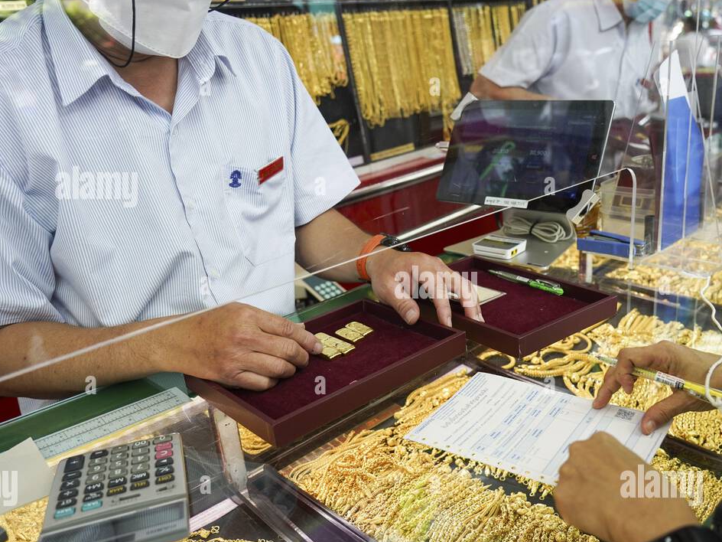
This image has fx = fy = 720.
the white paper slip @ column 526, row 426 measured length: 23.3 centimeters
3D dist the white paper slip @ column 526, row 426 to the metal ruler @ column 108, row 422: 38.2 centimeters
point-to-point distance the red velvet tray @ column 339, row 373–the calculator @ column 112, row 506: 22.4 centimeters
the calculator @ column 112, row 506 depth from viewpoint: 53.2 centimeters
